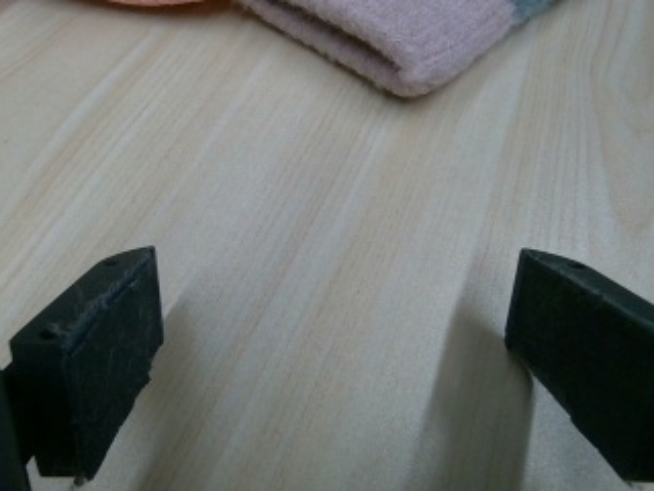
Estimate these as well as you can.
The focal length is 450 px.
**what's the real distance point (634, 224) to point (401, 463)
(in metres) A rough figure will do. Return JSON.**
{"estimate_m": 0.09}

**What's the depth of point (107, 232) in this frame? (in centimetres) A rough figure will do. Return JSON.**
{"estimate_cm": 11}

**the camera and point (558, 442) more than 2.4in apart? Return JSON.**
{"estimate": true}

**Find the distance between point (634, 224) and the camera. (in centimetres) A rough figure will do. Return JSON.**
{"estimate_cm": 13}

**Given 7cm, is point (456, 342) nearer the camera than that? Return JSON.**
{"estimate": false}

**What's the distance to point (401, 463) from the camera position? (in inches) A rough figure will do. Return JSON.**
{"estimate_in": 4}

